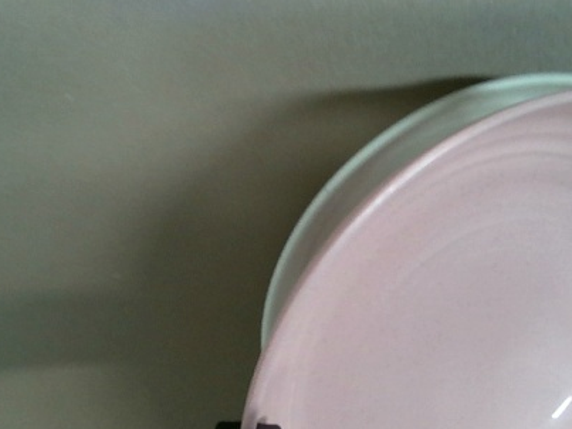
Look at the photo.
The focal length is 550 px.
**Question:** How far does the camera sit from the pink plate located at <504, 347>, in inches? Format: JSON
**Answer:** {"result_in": 6.7}

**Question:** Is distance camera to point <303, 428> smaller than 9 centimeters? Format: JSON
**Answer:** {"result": false}

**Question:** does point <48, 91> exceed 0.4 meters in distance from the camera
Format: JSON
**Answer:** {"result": false}

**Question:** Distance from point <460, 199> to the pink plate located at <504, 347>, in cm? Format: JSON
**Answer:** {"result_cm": 5.6}

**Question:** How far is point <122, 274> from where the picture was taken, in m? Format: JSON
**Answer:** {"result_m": 0.213}

